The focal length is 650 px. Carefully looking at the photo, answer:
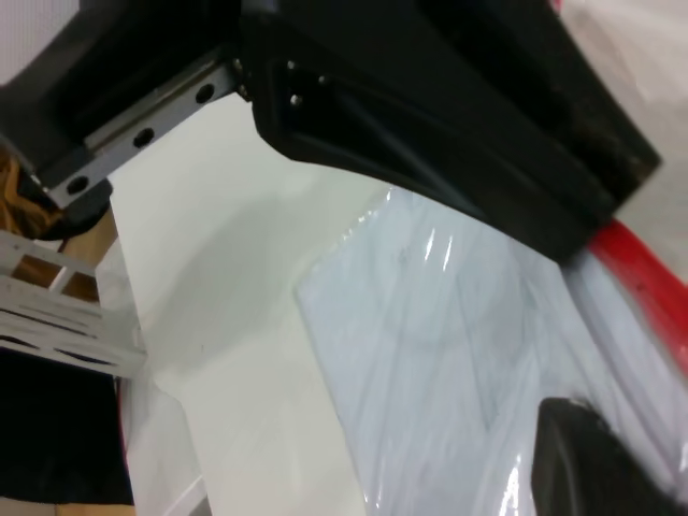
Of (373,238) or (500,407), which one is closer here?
(500,407)

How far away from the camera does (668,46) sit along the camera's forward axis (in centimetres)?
28.8

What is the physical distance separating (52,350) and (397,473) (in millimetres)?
747

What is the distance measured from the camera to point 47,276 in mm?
1100

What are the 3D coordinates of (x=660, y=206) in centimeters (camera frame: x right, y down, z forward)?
(13.0, -2.3, 26.6)

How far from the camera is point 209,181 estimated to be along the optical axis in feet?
1.836

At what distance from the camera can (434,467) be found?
0.297 m

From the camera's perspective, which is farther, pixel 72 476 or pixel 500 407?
pixel 72 476

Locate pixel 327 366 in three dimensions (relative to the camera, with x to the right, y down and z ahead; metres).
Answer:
(-0.006, 0.059, 0.377)

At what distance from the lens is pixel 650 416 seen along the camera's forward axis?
0.117m

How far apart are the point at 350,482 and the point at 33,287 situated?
80.2 cm

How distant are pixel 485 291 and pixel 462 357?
32 millimetres

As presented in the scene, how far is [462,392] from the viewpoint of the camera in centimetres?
29.7

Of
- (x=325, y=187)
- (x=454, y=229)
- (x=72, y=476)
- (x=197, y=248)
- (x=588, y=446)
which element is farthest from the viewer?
(x=72, y=476)

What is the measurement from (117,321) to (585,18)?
2.922 ft

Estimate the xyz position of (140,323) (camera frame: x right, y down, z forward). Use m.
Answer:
(-0.171, 0.052, 0.568)

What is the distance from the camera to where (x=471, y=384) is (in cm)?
29.5

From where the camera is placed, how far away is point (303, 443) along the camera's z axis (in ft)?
1.223

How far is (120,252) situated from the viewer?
1.131 meters

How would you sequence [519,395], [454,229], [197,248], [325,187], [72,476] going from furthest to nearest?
[72,476], [197,248], [325,187], [454,229], [519,395]

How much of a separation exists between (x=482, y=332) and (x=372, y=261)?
9.6cm

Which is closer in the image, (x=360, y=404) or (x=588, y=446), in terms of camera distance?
(x=588, y=446)

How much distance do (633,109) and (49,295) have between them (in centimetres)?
91.8
